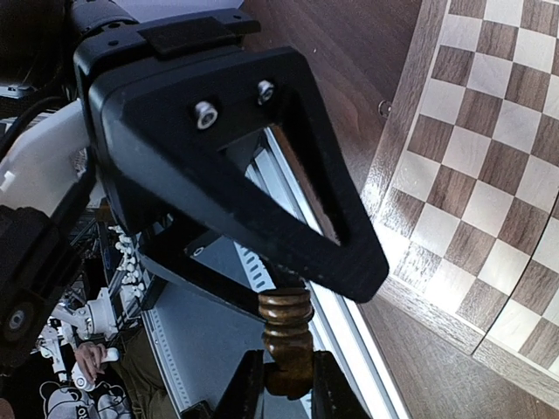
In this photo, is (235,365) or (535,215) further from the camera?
(235,365)

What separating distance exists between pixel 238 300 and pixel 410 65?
8.41 inches

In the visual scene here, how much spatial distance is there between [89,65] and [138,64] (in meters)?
0.013

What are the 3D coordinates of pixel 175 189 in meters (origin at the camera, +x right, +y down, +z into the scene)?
(-0.024, -0.004, 0.064)

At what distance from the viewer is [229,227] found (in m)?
0.067

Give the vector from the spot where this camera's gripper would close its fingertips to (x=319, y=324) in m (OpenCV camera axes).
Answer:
(0.036, 0.069, 0.202)

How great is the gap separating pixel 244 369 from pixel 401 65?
263 millimetres

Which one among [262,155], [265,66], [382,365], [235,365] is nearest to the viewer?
[265,66]

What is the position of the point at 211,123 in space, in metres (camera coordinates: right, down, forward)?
(-0.018, -0.021, 0.070)

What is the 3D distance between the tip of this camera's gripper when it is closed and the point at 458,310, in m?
0.153

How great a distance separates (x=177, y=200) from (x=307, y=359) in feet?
0.199

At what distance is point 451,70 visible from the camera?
0.182 metres

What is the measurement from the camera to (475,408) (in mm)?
176

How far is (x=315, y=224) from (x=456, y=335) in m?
0.172

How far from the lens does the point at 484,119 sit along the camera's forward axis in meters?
0.168

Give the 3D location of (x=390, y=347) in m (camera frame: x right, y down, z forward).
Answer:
(0.098, 0.129, 0.238)

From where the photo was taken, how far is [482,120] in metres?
0.169

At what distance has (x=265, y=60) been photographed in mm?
77

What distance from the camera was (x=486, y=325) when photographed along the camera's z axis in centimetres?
16.3

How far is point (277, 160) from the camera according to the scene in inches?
13.33

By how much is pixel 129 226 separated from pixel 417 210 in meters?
0.188

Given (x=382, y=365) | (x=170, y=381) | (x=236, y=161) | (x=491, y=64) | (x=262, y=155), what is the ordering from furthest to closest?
(x=170, y=381), (x=262, y=155), (x=382, y=365), (x=491, y=64), (x=236, y=161)

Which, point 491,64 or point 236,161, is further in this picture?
point 491,64

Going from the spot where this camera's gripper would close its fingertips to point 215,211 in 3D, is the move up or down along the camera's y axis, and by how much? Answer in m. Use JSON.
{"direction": "up", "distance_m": 0.054}

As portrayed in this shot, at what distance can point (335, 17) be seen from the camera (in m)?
0.280

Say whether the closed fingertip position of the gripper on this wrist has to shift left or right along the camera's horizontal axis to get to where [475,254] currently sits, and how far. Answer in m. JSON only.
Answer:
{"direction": "right", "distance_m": 0.131}

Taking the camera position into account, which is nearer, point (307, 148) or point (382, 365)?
point (307, 148)
